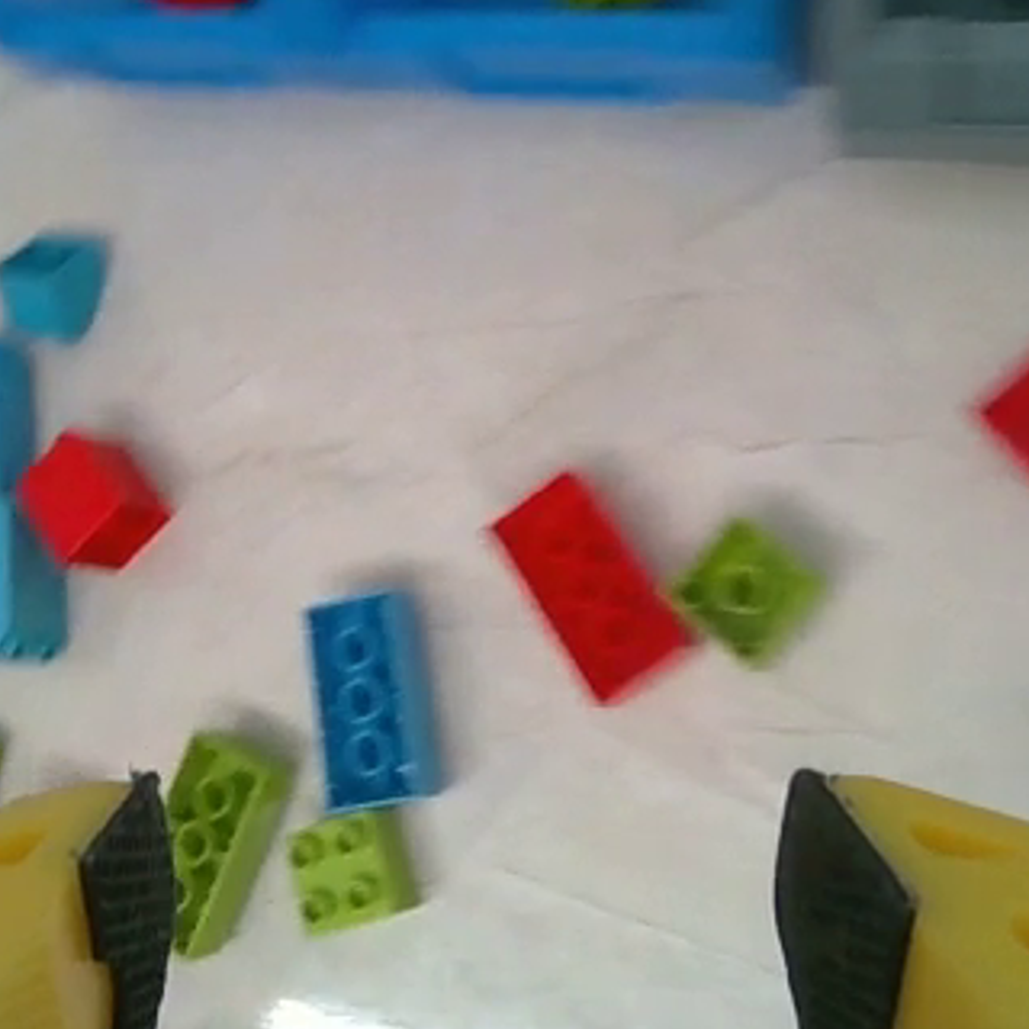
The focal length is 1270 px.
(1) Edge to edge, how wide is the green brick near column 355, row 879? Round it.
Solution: Approx. 3 cm
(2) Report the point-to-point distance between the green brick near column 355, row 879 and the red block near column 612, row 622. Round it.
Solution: Approx. 11 cm
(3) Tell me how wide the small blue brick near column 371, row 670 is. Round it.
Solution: Approx. 4 cm
